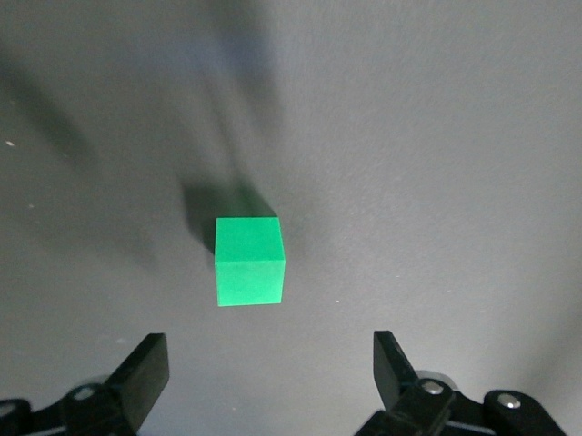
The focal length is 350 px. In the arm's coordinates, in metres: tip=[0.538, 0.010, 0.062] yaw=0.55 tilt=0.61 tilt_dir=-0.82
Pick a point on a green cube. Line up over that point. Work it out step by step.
Green cube: at (250, 261)
Spot straight below the gripper: (265, 295)
Offset right in the image ≈ -0.006 m
Offset up in the image ≈ 0.027 m
Image right, in the arm's axes = (cos(yaw), sin(yaw)) = (cos(0.55), sin(0.55)) = (0.853, 0.523)
Image up, in the arm's axes = (-sin(yaw), cos(yaw)) = (-0.523, 0.853)
Move = offset right × image right + offset up × image up = -0.006 × (0.853, 0.523) + 0.027 × (-0.523, 0.853) = (-0.019, 0.020) m
Goal = tip + move = (0.538, 0.010) + (-0.019, 0.020) = (0.519, 0.030) m
Length of the move = √((-0.019)² + 0.020²) = 0.028 m
Lined up to begin with (within 0.02 m)? 0.028 ≥ 0.02, so no
